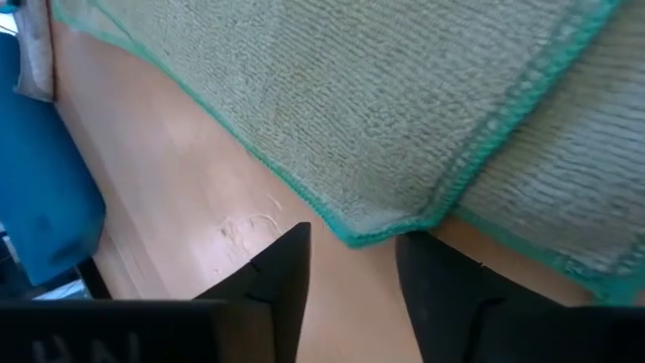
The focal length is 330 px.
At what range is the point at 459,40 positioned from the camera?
7.9cm

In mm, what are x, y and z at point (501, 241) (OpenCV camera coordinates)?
(46, 15, 85)

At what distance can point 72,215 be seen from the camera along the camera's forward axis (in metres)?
0.314

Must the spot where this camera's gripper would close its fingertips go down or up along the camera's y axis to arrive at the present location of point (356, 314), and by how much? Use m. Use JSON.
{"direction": "down", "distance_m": 0.035}

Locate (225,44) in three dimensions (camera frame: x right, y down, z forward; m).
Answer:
(-0.042, -0.059, 0.136)

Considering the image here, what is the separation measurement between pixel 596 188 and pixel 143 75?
0.716ft

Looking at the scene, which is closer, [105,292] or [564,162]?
[564,162]

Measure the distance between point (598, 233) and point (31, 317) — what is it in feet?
0.321

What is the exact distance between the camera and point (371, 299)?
0.417ft

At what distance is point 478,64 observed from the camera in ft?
0.247

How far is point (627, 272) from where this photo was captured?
0.070 meters

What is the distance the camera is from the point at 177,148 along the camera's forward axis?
19.3 centimetres

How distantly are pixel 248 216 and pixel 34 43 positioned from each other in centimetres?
28.5

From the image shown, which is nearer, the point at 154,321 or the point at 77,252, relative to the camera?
the point at 154,321

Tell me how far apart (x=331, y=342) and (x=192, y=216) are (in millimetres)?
116

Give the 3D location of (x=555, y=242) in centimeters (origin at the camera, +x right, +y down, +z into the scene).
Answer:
(5.5, 1.4, 7.6)

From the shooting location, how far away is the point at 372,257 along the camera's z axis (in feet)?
0.394

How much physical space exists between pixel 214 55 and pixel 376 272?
0.377 feet

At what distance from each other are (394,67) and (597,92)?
0.046 meters

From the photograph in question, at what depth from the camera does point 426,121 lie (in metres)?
0.087

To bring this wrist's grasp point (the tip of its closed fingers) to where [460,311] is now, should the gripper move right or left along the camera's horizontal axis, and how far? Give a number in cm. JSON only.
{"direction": "right", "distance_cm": 1.8}

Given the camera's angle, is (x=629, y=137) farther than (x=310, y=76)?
No

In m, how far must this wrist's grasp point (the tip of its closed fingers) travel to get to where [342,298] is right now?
0.041

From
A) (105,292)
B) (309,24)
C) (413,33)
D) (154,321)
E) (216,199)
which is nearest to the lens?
(154,321)

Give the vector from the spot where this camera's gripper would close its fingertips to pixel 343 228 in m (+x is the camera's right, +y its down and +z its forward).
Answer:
(-0.004, -0.003, 0.008)

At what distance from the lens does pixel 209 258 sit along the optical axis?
21.0 centimetres

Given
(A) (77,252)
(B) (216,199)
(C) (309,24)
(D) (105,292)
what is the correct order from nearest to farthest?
1. (C) (309,24)
2. (B) (216,199)
3. (A) (77,252)
4. (D) (105,292)
